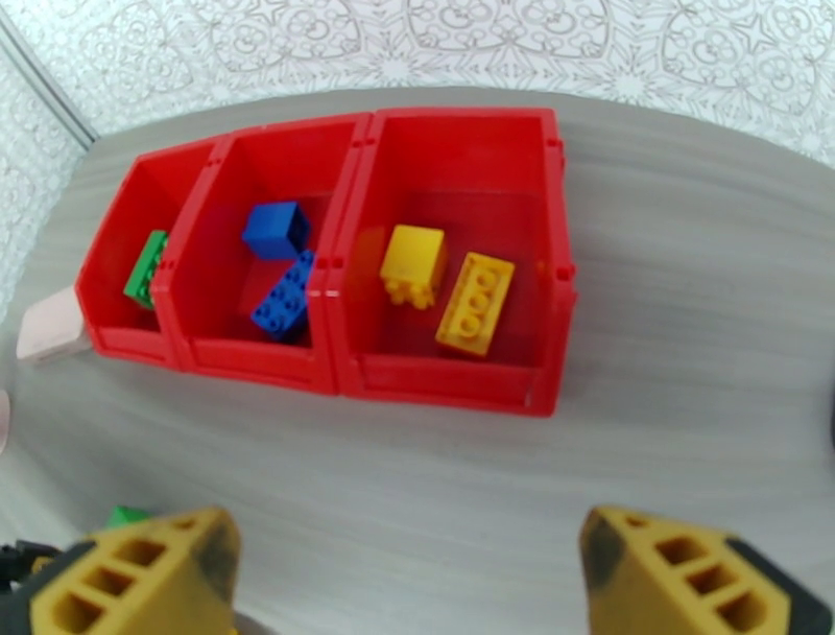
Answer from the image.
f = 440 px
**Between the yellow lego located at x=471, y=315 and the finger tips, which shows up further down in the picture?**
In the picture, the finger tips appear further down.

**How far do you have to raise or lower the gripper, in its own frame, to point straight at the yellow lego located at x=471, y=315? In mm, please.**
Move 34 mm down.

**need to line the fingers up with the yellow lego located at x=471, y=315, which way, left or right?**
Right.

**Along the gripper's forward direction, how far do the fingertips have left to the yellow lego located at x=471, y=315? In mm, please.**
Looks like 179 mm.

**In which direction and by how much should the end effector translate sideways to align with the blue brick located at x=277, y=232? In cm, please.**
That's 10.0 cm left.

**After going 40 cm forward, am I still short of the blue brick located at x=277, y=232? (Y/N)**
N.

